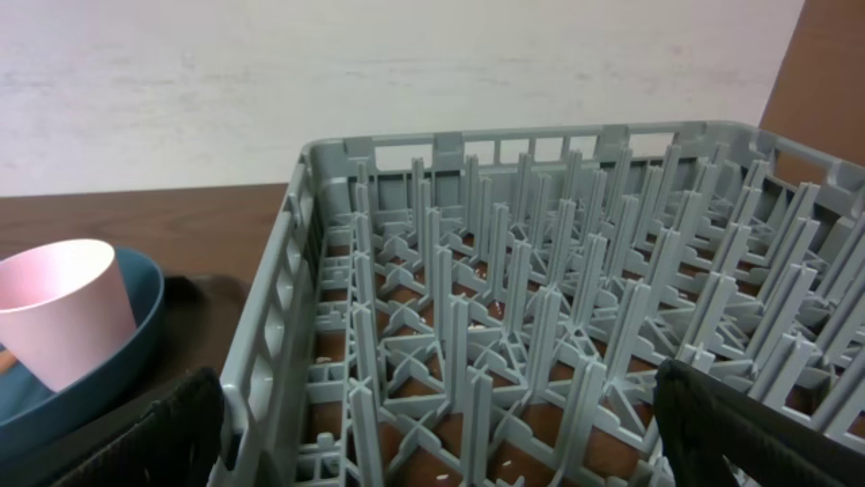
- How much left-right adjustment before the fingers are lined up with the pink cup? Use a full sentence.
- For the fingers to line up with the pink cup, the hand should shift 21.1 centimeters left.
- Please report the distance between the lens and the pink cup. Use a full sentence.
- The distance from the camera to the pink cup comes out to 25.3 centimeters.
